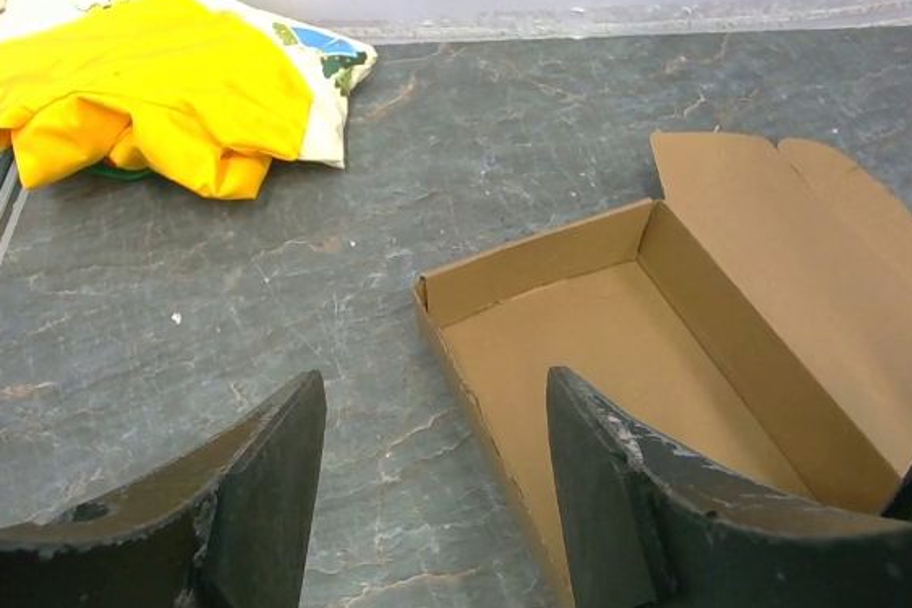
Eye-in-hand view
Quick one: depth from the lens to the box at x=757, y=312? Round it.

Approx. 0.40m

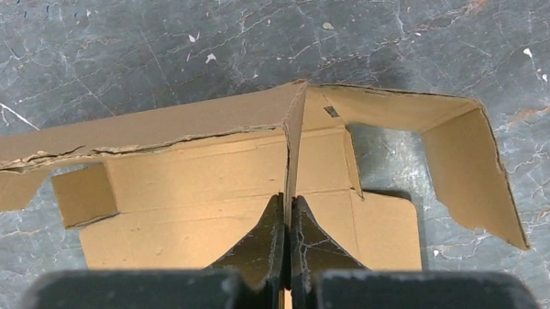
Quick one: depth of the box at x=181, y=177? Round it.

Approx. 0.36m

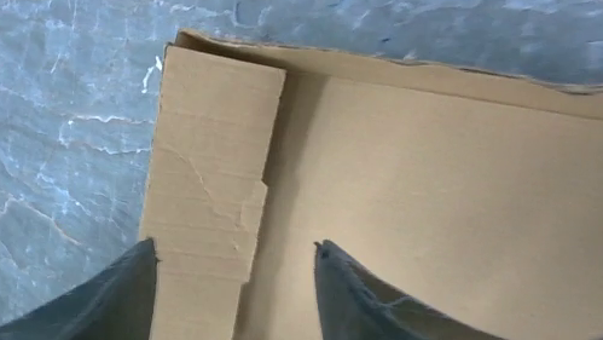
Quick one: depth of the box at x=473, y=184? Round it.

Approx. 0.23m

